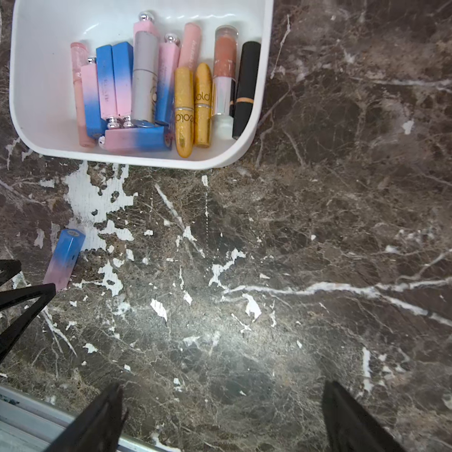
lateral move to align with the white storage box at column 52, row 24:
left 18.3 cm
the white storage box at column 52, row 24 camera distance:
26.8 cm
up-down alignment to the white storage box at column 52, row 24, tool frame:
up 14.7 cm
